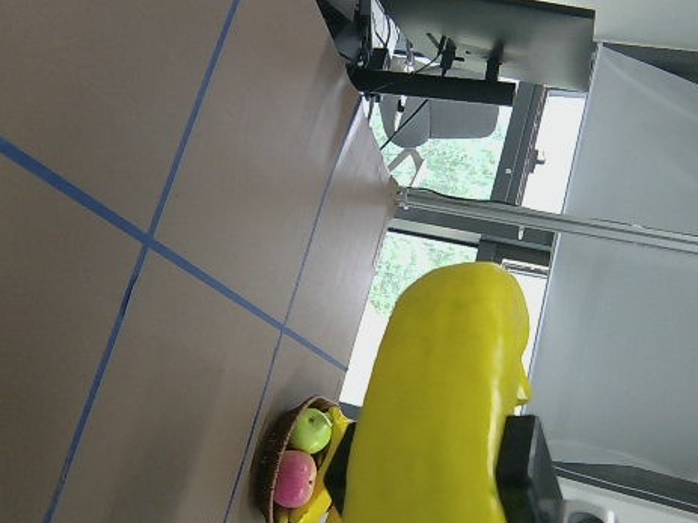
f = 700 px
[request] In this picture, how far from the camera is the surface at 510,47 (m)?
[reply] 1.140
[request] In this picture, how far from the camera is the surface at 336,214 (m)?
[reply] 1.164
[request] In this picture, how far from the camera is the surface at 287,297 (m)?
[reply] 1.034
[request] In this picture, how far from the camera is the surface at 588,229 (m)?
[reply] 1.399
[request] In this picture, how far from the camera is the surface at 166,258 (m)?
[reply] 0.712
